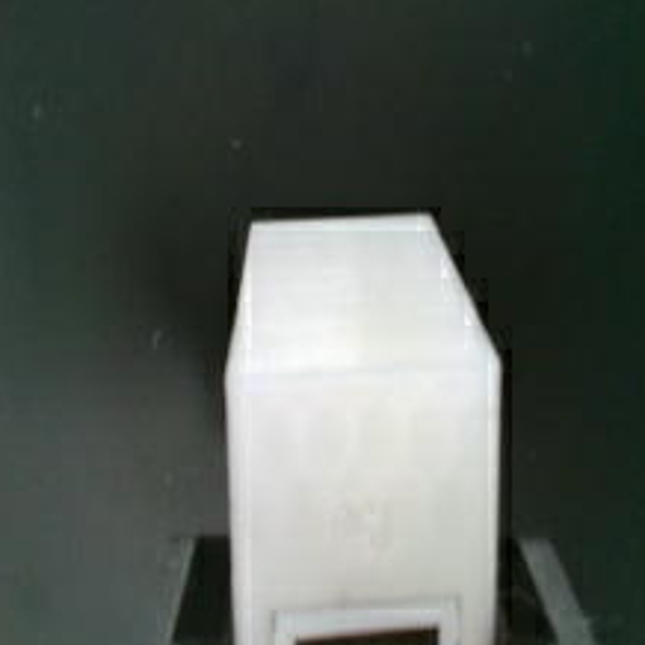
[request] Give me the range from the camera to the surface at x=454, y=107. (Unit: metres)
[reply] 0.094
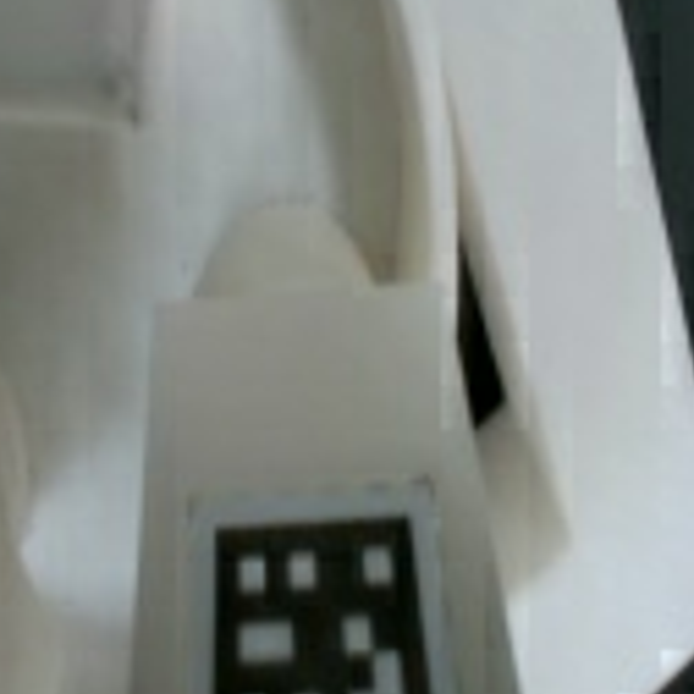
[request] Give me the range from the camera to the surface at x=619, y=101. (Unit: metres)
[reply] 0.111
